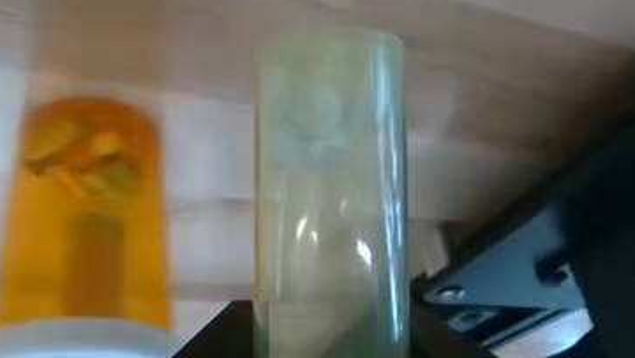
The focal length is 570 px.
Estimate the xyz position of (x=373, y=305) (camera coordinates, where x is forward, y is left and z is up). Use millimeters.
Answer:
(81, -8, -18)

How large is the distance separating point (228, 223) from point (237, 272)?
0.142 feet

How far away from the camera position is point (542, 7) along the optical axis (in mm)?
154

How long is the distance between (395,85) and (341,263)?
0.027 metres

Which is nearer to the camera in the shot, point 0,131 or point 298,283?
point 298,283

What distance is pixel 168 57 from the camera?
0.468 ft

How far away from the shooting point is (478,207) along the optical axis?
23.6cm

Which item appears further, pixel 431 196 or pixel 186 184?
pixel 431 196

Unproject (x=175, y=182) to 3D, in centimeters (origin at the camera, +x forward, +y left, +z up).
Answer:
(18.6, 4.7, -0.1)

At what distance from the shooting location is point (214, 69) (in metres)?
0.149

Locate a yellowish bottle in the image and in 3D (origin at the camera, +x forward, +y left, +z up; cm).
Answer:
(330,224), at (8.2, -0.2, -0.7)

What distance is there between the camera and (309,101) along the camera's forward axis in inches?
3.31

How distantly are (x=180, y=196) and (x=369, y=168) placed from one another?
123mm

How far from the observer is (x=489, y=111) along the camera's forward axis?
0.612ft

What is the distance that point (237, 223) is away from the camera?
21.3 cm

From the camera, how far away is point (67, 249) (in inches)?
4.94

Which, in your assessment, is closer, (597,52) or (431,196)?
(597,52)

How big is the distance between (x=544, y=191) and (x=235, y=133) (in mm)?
95
